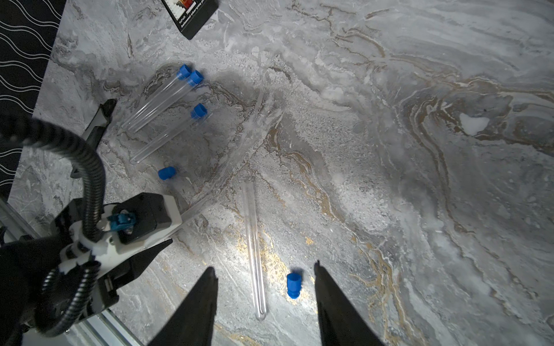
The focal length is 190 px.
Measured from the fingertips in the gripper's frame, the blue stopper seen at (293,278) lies 2.6 centimeters right, 10.6 centimeters down and 7.8 centimeters forward.
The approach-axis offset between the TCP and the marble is 17.7 centimeters.
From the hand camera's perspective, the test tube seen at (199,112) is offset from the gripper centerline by 3.2 centimeters up.
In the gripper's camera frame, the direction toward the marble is up.
